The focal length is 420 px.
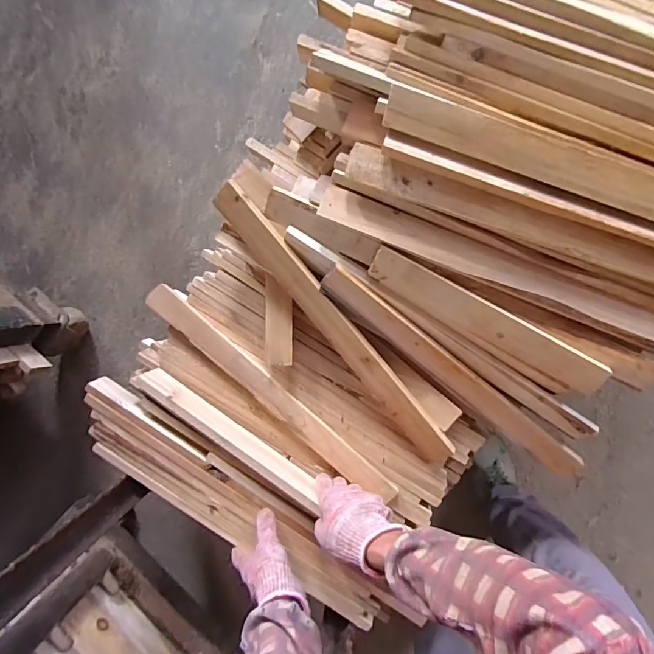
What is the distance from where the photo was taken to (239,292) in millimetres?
649

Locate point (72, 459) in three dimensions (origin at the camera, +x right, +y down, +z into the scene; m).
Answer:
(-0.654, 0.341, 1.086)

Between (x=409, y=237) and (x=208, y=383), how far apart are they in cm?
37.8

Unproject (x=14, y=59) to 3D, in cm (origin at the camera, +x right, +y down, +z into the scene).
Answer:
(-68.8, -58.9, 92.4)

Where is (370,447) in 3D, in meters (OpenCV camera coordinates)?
(0.068, 0.186, 0.644)

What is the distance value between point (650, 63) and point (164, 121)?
862 mm

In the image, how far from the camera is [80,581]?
76.1 centimetres

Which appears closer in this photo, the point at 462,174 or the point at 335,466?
the point at 462,174

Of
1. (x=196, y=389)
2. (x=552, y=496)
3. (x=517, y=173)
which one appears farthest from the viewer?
(x=552, y=496)

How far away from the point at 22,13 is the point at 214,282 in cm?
81.4

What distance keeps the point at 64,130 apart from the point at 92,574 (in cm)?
92.0

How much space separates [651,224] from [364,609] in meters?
0.64

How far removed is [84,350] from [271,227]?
0.70 metres

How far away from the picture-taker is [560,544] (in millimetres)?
653

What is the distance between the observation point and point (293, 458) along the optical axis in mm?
660

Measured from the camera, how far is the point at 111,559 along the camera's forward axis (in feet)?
2.69

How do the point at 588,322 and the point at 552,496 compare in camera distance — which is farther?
the point at 552,496

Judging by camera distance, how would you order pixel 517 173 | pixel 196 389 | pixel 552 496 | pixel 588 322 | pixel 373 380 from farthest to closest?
pixel 552 496
pixel 196 389
pixel 373 380
pixel 588 322
pixel 517 173

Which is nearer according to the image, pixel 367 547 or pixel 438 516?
pixel 367 547

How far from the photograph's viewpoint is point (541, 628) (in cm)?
30.6

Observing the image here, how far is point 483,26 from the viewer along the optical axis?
448 millimetres

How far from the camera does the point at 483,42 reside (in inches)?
17.79

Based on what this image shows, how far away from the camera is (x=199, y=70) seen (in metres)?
0.90
